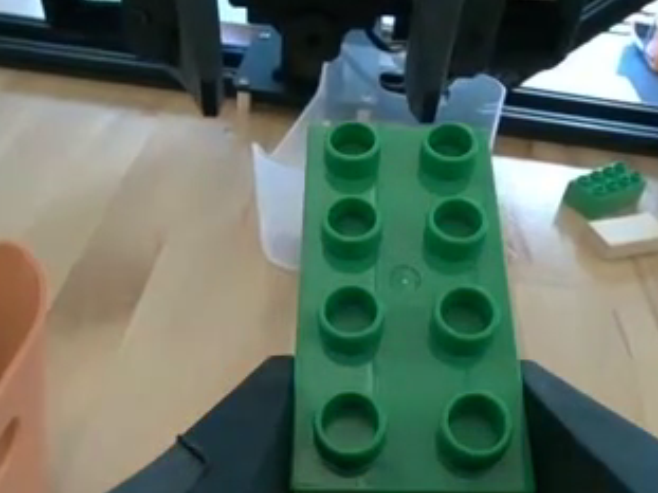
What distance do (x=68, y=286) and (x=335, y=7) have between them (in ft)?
0.85

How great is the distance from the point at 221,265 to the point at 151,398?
0.12 m

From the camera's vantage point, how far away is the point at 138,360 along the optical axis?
381mm

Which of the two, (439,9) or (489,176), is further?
(439,9)

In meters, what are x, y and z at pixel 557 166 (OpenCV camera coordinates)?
(0.203, -0.071, 0.604)

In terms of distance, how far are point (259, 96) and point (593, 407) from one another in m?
0.56

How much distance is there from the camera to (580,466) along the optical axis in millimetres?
72

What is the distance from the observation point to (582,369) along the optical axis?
16.21 inches

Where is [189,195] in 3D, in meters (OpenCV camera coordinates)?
(-0.102, -0.037, 0.507)

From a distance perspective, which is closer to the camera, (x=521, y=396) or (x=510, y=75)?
(x=521, y=396)

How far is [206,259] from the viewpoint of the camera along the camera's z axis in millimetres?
454

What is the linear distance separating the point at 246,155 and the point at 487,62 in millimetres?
351

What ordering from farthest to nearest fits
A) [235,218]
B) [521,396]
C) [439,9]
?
[235,218], [439,9], [521,396]

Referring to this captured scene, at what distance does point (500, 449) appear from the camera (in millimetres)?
85

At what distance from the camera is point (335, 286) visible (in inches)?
3.87

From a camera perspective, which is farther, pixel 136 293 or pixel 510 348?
pixel 136 293

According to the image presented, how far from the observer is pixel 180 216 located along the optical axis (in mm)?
486

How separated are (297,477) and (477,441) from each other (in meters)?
0.02

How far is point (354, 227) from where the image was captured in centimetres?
11.0

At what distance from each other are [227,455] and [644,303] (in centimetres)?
45.9

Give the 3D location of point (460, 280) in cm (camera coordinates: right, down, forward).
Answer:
(2.0, 0.5, 10.4)

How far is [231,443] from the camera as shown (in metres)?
0.07

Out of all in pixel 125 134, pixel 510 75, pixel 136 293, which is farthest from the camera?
pixel 125 134
